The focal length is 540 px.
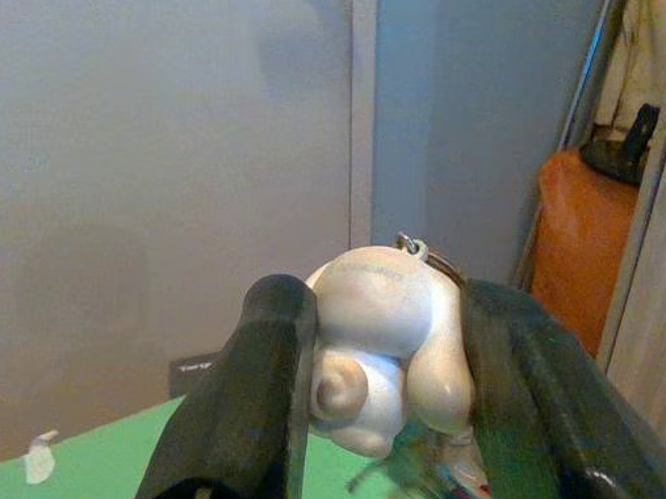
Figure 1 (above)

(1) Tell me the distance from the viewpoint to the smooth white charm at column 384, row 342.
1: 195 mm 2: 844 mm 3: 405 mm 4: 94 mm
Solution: 4
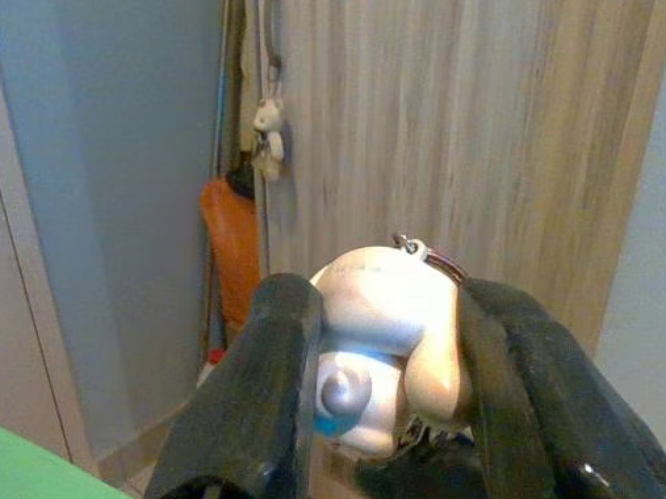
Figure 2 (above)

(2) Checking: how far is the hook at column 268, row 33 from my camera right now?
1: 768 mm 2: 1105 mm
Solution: 1
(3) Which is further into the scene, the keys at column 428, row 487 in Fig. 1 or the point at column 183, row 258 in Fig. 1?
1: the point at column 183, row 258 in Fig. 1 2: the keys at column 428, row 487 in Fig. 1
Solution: 1
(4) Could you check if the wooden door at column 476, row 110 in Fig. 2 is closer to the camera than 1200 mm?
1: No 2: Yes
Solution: 2
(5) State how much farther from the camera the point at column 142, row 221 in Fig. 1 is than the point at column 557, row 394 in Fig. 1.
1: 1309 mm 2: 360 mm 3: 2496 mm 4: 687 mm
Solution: 4
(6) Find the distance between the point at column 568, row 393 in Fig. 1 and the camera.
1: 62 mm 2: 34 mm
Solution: 1
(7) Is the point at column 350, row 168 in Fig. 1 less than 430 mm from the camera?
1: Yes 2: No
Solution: 2
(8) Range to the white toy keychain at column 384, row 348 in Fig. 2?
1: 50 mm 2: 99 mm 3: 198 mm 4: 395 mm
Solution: 2
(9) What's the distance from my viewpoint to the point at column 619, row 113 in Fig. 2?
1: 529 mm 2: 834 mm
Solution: 1
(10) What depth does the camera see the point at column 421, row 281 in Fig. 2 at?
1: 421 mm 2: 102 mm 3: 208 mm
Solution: 2
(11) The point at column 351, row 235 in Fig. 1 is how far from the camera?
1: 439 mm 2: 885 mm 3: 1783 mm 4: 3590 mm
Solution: 2
